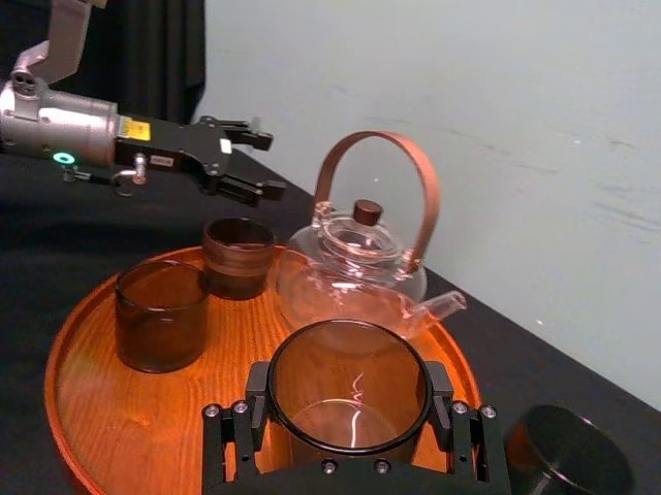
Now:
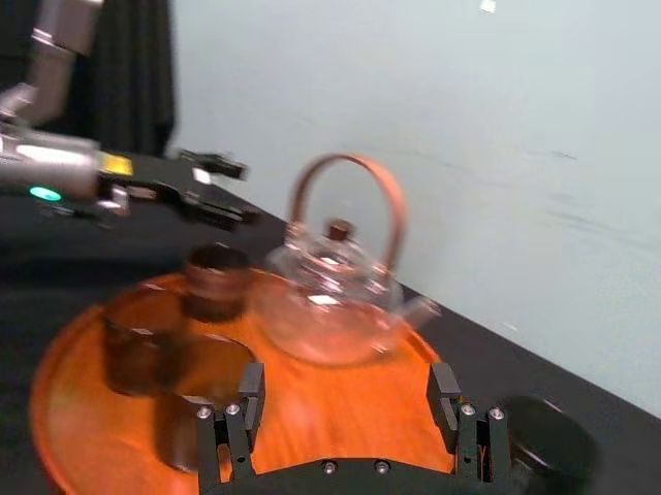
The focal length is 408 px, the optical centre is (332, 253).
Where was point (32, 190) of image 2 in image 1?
[47, 152]
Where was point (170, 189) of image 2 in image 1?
[191, 158]
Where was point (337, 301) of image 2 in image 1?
[359, 286]
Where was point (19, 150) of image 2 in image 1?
[34, 110]
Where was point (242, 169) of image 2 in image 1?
[269, 140]
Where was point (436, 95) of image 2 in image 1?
[481, 68]
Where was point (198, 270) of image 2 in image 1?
[218, 245]
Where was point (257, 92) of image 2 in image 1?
[289, 56]
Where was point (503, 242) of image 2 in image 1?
[541, 233]
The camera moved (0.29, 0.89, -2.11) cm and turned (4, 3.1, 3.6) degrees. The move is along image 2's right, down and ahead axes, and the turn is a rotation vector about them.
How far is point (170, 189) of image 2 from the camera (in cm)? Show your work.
In image 1: (191, 158)
Lens distortion: small
Corrected for the turn = (191, 158) rotated by (-4, -3.1, -3.6) degrees = (163, 196)
Disparity in x = 163 − 170 = -7 px, too small to triangulate
Estimated depth ≈ 38.5 cm
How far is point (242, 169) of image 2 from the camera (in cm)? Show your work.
In image 1: (269, 140)
Lens distortion: small
Corrected for the turn = (269, 140) rotated by (-4, -3.1, -3.6) degrees = (241, 174)
Disparity in y = 174 − 169 = 5 px, too small to triangulate
Estimated depth ≈ 46.8 cm
